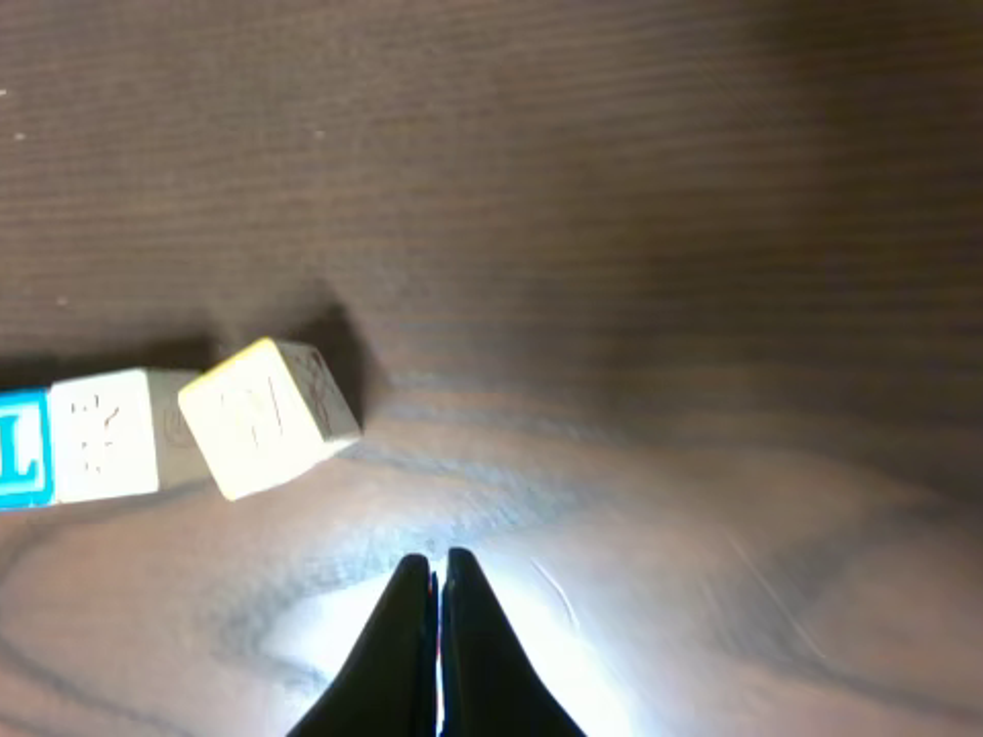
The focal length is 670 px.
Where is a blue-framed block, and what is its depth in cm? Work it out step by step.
Position in the image: (7, 418)
Opposite edges: (3, 394), (11, 508)
Span in the image = √((11 - 3)² + (508 - 394)²) = 114 px
Real span ≈ 3.1 cm
Depth = focal length · real span / span in the image = 670 · 3.1 / 114 = 18.2 cm
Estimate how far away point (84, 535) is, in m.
0.205
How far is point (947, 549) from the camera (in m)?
0.154
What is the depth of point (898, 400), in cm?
15.8
